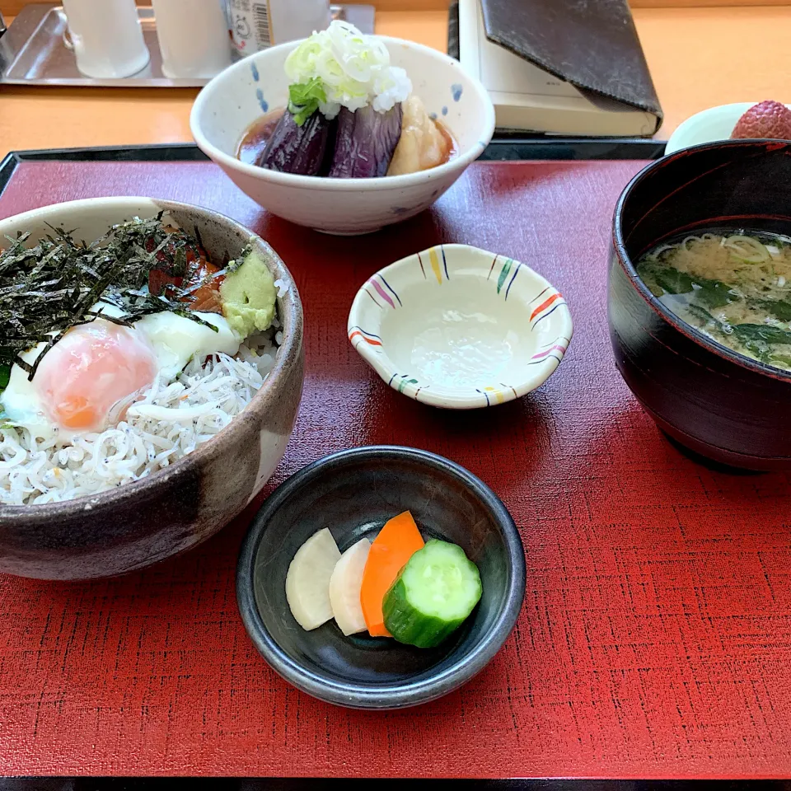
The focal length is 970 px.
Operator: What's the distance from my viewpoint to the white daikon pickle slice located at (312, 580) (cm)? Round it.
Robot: 32
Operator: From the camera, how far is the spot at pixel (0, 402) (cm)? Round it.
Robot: 32
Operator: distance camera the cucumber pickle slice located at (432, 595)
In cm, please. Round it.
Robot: 30
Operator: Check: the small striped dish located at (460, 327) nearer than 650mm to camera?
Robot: Yep
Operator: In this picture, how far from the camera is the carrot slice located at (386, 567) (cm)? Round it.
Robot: 32
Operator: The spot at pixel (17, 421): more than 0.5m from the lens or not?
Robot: Nope
